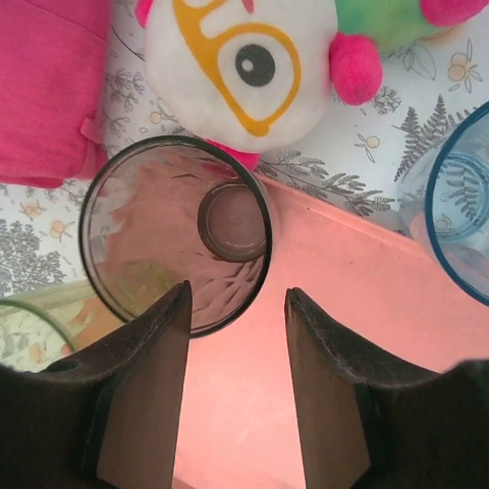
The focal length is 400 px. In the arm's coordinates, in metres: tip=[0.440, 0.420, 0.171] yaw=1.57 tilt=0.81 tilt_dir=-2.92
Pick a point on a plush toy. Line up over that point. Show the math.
Plush toy: at (246, 71)
Spot straight below the gripper: (286, 252)
Offset right in the picture ≈ -0.013 m
Offset up in the picture ≈ 0.105 m
Picture right, in the arm's axes = (cos(yaw), sin(yaw)) = (cos(1.57), sin(1.57)) = (0.001, 1.000)
Picture up, in the arm's axes = (-sin(yaw), cos(yaw)) = (-1.000, 0.001)
Move = offset right · picture right + offset up · picture up = -0.013 · (0.001, 1.000) + 0.105 · (-1.000, 0.001) = (-0.105, -0.013) m
New position = tip + move = (0.440, 0.420) + (-0.105, -0.013) = (0.335, 0.407) m
Length of the move = √((-0.105)² + (-0.013)²) = 0.106 m
Already lined up (within 0.02 m)? 0.106 ≥ 0.02, so no
